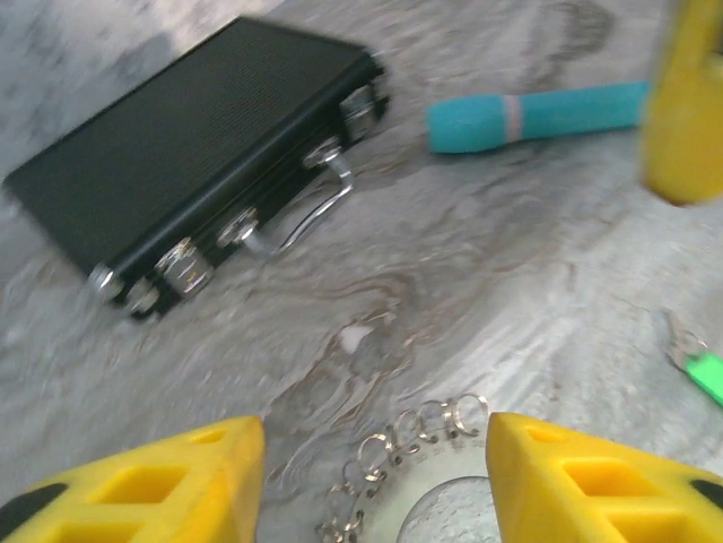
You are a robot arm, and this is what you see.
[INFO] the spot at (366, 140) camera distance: 16.2 in
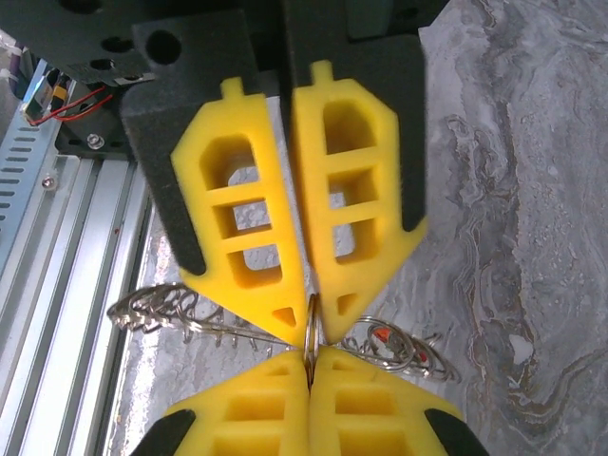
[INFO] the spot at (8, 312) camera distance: 10.4 in
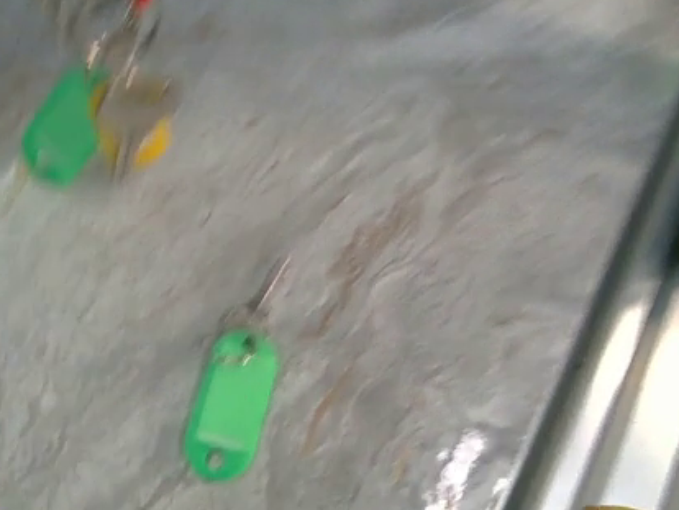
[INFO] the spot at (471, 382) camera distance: 9.0 in
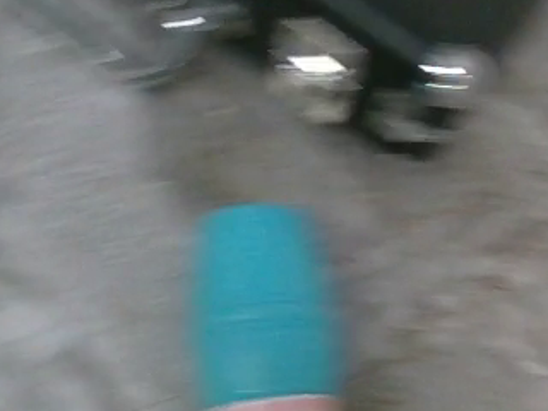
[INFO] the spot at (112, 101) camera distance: 10.7 in
